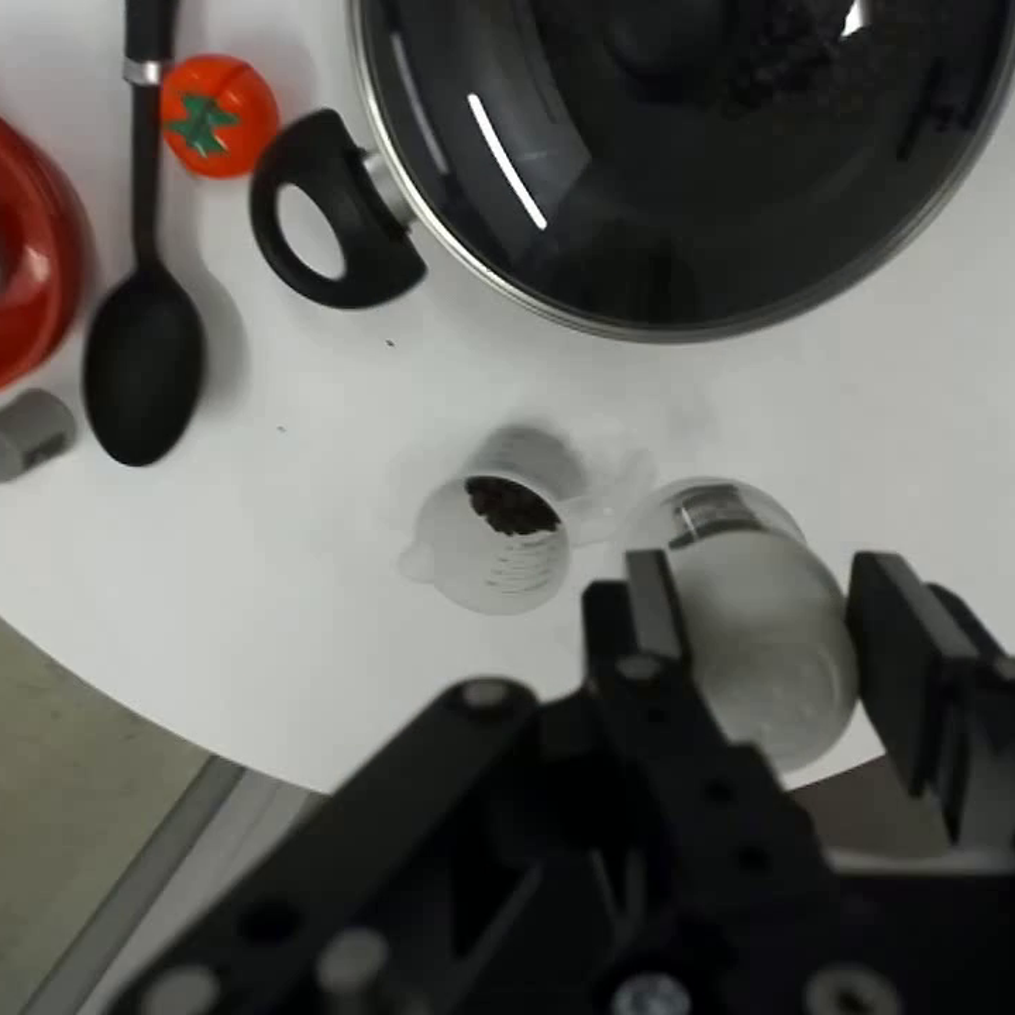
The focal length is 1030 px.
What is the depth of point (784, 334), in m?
0.538
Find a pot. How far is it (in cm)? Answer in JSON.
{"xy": [673, 160], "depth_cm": 51.7}
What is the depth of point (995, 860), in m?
0.105
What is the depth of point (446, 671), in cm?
67.3
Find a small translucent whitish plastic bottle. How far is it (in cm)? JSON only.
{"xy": [760, 594], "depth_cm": 15.8}
